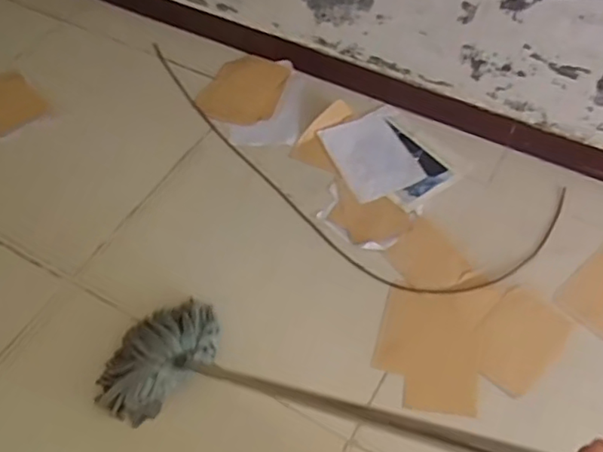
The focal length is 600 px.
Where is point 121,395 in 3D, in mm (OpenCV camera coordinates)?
(-396, 375, 1332)

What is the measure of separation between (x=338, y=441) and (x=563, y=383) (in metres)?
0.523

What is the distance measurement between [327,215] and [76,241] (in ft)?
2.272

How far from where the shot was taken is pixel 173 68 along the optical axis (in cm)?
204.0

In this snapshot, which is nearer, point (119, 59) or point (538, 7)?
point (538, 7)

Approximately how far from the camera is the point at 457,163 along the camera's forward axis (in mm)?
1740

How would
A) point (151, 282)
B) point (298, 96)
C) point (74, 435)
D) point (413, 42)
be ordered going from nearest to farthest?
point (74, 435)
point (151, 282)
point (413, 42)
point (298, 96)

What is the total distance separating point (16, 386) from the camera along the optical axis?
1421mm

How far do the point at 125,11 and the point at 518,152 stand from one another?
4.884ft

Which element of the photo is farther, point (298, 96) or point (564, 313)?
point (298, 96)

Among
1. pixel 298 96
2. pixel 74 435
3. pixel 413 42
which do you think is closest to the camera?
pixel 74 435

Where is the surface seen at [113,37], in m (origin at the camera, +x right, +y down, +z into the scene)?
(-0.668, -0.671, 2.149)

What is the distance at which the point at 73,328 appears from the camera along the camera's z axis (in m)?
1.521

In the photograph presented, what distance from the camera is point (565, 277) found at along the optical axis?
1.495 metres

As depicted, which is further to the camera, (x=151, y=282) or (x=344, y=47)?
(x=344, y=47)

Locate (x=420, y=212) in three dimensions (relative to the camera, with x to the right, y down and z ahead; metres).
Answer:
(0.323, -0.036, 1.622)

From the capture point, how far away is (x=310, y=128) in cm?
183.1

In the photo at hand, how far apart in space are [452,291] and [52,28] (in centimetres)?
170.7

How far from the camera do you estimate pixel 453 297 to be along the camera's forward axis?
148.7 cm

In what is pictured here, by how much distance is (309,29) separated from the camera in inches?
72.40

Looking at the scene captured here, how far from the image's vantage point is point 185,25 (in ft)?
6.980

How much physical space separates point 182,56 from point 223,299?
98.9 cm

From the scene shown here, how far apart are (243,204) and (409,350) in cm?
58.5
